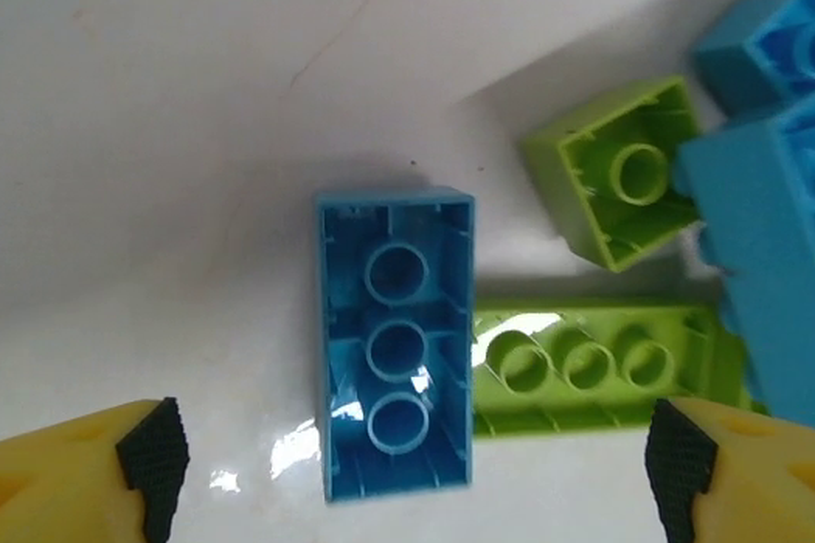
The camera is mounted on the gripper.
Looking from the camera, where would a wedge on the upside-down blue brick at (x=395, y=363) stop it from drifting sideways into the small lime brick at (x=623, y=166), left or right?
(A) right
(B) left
(A)
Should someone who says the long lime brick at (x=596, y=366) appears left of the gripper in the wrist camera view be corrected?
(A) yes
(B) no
(A)
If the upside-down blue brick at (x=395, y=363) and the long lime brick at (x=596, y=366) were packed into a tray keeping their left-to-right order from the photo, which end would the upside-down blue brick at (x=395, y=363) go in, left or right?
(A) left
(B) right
(A)
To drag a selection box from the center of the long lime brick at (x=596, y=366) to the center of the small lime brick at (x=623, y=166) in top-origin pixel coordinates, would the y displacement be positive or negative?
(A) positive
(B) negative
(B)
